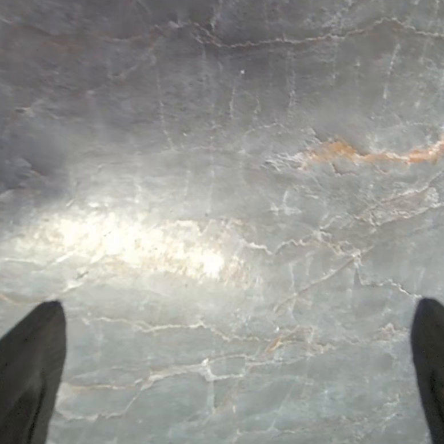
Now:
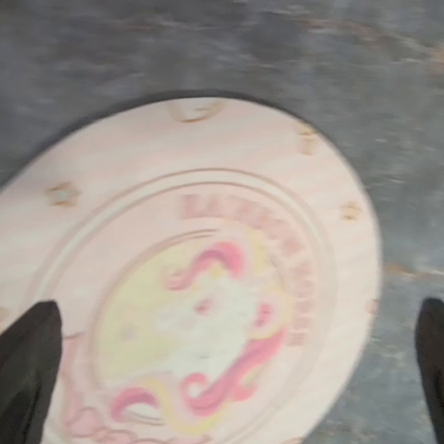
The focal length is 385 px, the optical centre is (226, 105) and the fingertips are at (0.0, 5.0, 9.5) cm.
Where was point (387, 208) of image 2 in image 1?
[328, 71]
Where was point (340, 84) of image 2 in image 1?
out of view
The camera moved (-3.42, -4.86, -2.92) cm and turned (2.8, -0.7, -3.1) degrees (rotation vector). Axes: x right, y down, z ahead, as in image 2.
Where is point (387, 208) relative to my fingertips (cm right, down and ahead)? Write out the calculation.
Match in image 1: (328, 71)
Lens distortion: small, but non-square pixels can throw off triangulation
Estimated depth ~ 18.2 cm
Right of the camera ~ 7.6 cm
Down from the camera ~ 4.5 cm
From the fingertips = (right, down, depth) - fingertips = (7.6, 4.5, 18.2) - (0.0, 5.0, 9.5) = (7.6, -0.5, 8.7) cm
Would the fingertips close on that exact spot? no
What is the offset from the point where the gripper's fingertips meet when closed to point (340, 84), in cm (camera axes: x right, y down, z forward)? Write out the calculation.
Match in image 1: out of view, so can't triangulate
Estimated depth ~ 16.0 cm
Right of the camera = (x - centre x) * depth / focal length = (340 - 226) * 16.0 / 385 = 4.7 cm
Down from the camera = (y - centre y) * depth / focal length = (84 - 105) * 16.0 / 385 = -0.9 cm
From the fingertips = (right, down, depth) - fingertips = (4.7, -0.9, 16.0) - (0.0, 5.0, 9.5) = (4.7, -5.9, 6.5) cm
Would the fingertips close on that exact spot? no
